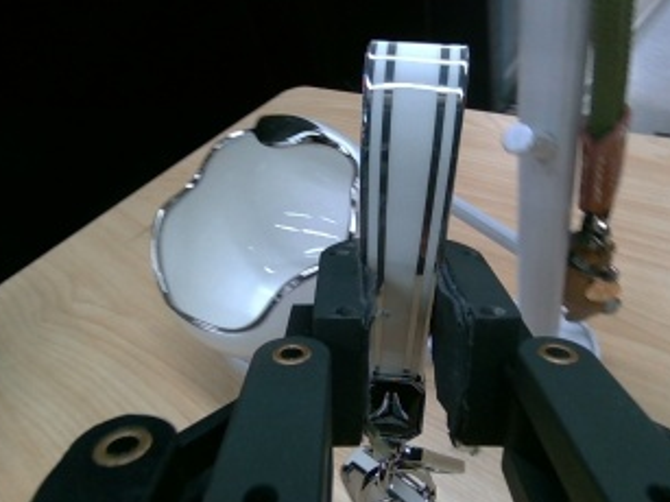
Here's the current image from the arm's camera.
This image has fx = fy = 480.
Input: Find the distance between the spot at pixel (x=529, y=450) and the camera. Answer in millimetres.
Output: 72 millimetres
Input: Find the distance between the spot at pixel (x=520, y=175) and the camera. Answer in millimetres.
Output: 165 millimetres
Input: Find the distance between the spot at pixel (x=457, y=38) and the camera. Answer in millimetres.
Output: 1333 millimetres
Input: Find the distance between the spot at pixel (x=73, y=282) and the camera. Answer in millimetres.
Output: 405 millimetres
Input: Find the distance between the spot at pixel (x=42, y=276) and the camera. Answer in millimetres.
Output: 424 millimetres
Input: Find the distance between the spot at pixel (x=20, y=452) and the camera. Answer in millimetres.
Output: 287 millimetres
